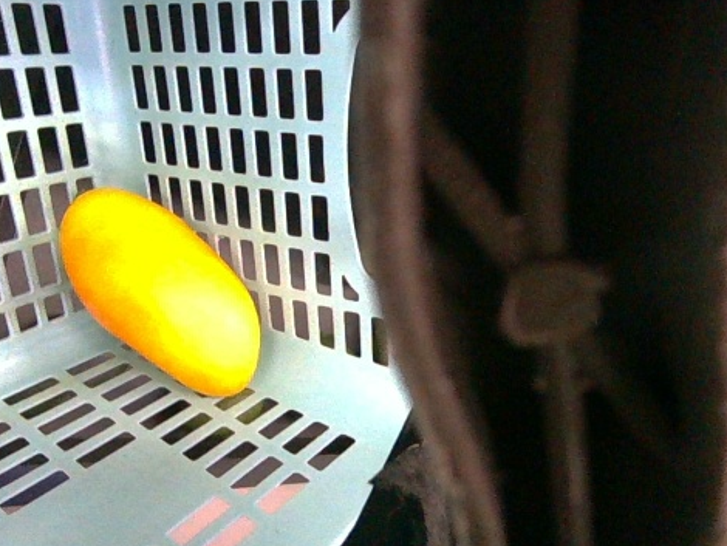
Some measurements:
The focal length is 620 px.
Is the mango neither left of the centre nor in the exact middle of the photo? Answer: no
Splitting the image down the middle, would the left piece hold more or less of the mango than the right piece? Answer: more
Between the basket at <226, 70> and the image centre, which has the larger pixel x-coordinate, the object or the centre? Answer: the centre
